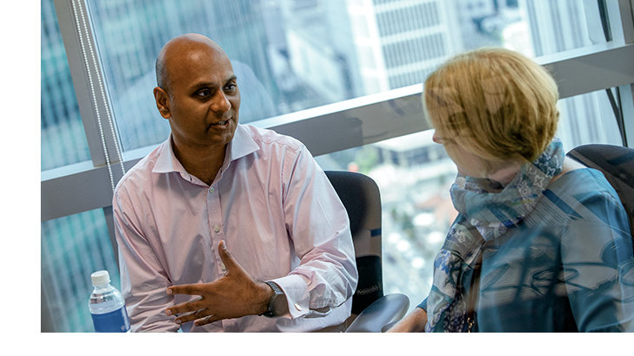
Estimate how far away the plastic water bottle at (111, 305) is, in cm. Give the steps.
Endpoints: (99, 270), (113, 332)
Physical span ≈ 16.3 cm
Span in pixels = √((113 − 99)² + (332 − 270)²) = 64 px
Focal length ≈ 650 px
Depth = focal length × physical span ÷ span in pixels = 650 × 16.3 ÷ 64 = 165.5 cm
